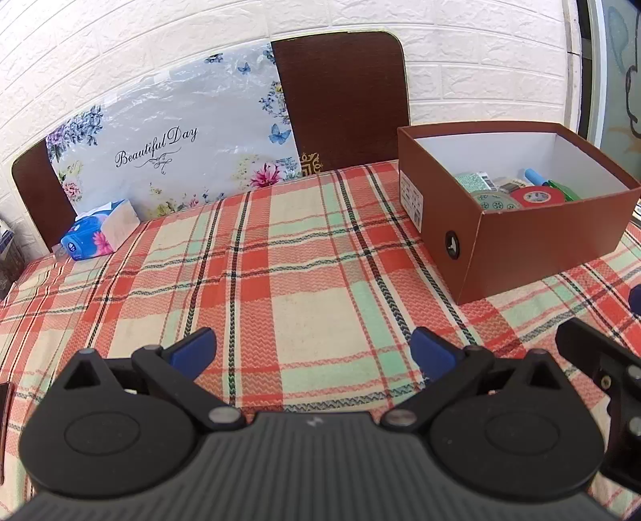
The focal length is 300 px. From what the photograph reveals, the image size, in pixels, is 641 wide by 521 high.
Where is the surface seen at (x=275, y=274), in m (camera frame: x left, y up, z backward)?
(0.040, -0.016, -0.323)

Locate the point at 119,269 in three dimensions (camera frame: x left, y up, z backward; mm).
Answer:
(287, -15, -382)

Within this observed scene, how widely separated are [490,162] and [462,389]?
382 mm

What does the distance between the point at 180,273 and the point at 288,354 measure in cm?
19.3

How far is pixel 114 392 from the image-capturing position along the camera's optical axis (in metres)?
0.06

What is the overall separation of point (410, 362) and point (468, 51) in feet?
1.81

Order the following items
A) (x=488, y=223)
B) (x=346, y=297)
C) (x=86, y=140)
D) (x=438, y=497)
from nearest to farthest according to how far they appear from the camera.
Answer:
(x=438, y=497), (x=488, y=223), (x=346, y=297), (x=86, y=140)

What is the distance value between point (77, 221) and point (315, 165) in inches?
18.29

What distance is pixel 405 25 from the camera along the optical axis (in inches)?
14.80

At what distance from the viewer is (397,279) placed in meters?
0.28

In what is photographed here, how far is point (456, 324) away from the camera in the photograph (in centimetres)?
23.4

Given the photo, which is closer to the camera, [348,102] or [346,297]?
[346,297]

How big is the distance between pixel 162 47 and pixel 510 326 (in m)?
0.60

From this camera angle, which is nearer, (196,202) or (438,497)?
(438,497)

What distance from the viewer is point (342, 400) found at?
0.20 metres

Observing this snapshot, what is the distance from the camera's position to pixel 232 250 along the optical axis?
14.34 inches

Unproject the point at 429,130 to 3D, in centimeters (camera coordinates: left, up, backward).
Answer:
(-13.9, 15.2, -31.0)

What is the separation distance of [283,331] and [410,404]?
0.675 feet

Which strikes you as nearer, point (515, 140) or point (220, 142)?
point (515, 140)

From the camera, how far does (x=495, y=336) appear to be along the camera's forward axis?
21.3 cm

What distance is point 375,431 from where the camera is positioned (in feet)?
0.19

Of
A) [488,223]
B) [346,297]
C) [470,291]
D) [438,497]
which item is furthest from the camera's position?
[346,297]

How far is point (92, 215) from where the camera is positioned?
1.397ft
